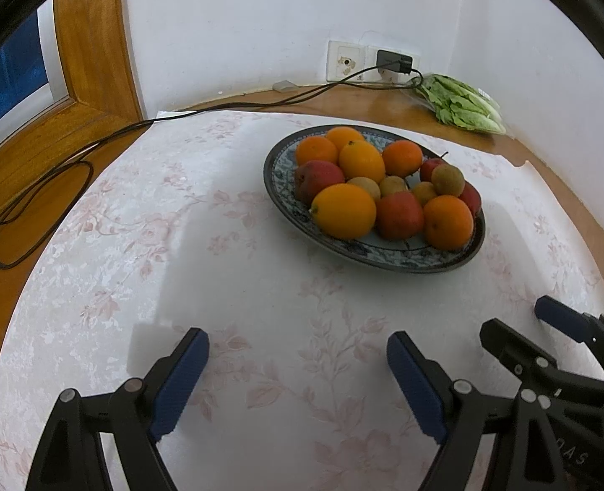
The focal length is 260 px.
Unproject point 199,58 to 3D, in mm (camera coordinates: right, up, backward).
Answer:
(-150, 283, -290)

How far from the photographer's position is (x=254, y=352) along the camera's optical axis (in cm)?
11.3

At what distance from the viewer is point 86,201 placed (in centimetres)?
17.8

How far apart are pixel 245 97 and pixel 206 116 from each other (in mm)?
100

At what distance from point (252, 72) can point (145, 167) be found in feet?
0.856

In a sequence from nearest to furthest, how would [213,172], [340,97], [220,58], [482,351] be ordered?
[482,351] → [213,172] → [220,58] → [340,97]

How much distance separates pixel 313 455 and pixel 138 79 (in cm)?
44.4

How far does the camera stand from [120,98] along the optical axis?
25.2 cm

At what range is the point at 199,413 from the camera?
91 millimetres

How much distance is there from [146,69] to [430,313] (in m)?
0.433

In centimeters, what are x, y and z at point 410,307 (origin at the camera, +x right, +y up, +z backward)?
(6.1, -3.4, -13.4)

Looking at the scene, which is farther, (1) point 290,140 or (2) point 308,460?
(1) point 290,140

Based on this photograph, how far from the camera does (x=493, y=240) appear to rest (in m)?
0.177

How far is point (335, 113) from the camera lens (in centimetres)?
32.3

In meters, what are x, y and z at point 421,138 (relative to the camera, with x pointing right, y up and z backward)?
(0.155, 0.141, -0.289)

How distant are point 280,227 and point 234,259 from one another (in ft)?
0.123

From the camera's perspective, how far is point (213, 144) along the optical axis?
237 mm

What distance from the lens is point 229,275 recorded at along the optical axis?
14.0 cm

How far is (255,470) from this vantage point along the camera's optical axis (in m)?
0.077

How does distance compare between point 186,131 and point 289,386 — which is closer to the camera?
point 289,386

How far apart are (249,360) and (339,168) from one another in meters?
0.137

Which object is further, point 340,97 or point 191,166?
point 340,97

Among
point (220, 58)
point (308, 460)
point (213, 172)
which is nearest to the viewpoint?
point (308, 460)
